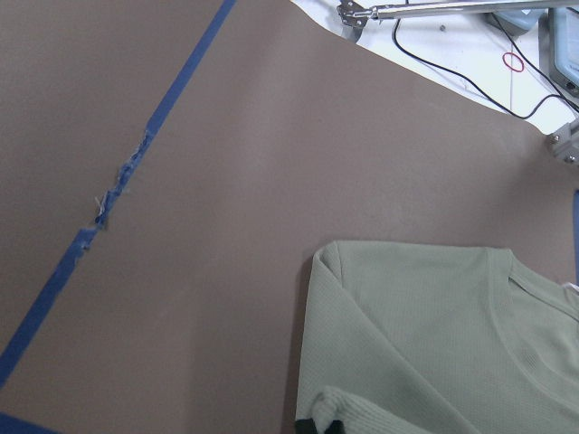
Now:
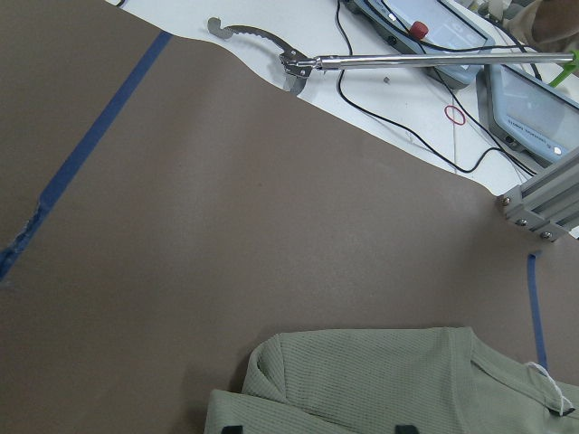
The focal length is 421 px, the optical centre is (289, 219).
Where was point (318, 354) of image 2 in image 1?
[370, 260]
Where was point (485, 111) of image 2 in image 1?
[546, 58]
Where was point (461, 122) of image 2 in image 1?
[520, 69]
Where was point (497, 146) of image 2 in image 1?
[556, 93]
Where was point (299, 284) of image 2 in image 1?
[354, 204]
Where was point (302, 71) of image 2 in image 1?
[358, 22]
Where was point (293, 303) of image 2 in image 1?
[349, 219]
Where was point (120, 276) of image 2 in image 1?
[209, 189]
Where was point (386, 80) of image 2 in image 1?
[442, 28]
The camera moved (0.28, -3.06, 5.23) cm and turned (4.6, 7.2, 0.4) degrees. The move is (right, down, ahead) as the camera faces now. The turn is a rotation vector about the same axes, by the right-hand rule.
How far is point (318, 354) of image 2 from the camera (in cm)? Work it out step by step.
Same point in image 1: (370, 260)
Lens distortion: small
Without the rotation = (370, 260) rotated by (-4.6, -7.2, -0.4) degrees = (317, 293)
Parallax in y = 293 - 354 = -61 px
Pixels from centre = 293 - 219 = 74 px
Depth = (focal length · move down - pixels from centre · move ahead) / parallax = (421 · (-3.06) - 74 · 5.23) / (-61) = (-1288.26 - 387.02) / (-61) = -1675.28 / (-61) = 27.5 cm
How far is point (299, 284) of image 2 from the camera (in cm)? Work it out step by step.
Same point in image 1: (354, 204)
Lens distortion: small
Without the rotation = (354, 204) rotated by (-4.6, -7.2, -0.4) degrees = (301, 238)
Parallax in y = 238 - 284 = -46 px
Pixels from centre = 238 - 219 = 19 px
Depth = (focal length · move down - pixels from centre · move ahead) / parallax = (421 · (-3.06) - 19 · 5.23) / (-46) = (-1288.26 - 99.37) / (-46) = -1387.63 / (-46) = 30.2 cm
